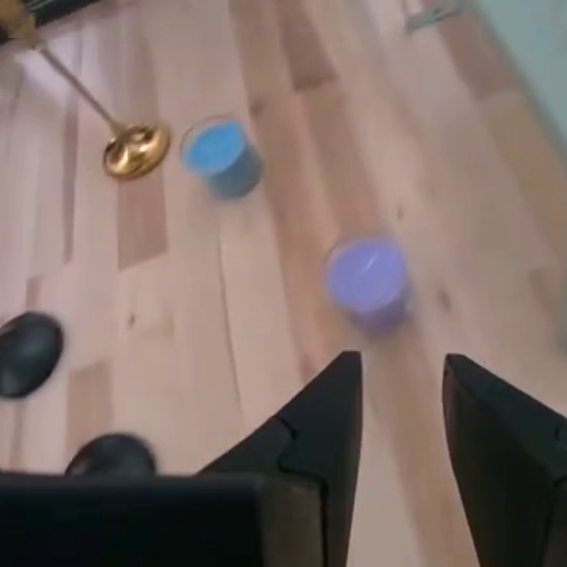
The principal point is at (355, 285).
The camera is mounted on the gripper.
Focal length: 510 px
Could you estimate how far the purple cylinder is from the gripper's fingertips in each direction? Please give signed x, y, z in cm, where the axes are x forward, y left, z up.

(19.1, 0.6, 2.9)

